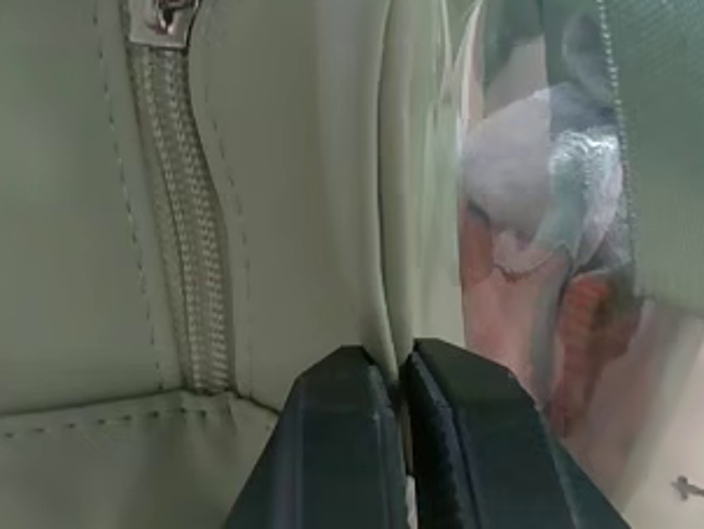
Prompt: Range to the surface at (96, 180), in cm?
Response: It's 12 cm away.

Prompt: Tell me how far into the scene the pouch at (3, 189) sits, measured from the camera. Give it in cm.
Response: It's 12 cm away.

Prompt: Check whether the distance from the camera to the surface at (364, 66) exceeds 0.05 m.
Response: yep

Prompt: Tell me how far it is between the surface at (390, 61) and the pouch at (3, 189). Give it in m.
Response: ~0.06 m

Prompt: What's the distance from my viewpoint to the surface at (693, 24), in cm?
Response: Depth: 11 cm.

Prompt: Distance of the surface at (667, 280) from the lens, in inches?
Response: Approximately 5 in.

